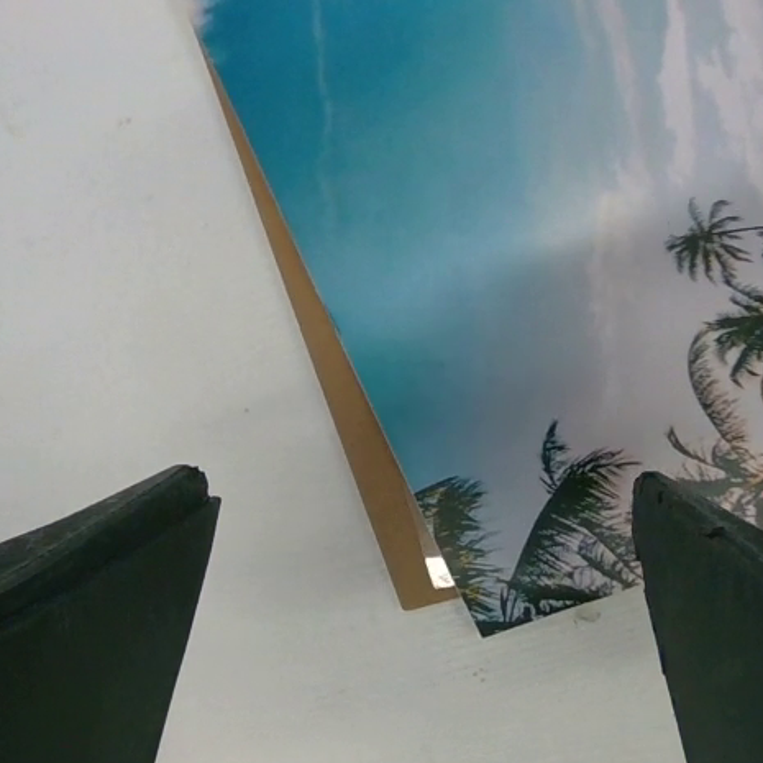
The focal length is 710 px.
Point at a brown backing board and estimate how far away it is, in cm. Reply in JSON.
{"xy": [386, 493], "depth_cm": 23.0}
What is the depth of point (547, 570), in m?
0.23
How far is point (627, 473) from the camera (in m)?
0.22
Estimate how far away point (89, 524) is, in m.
0.11
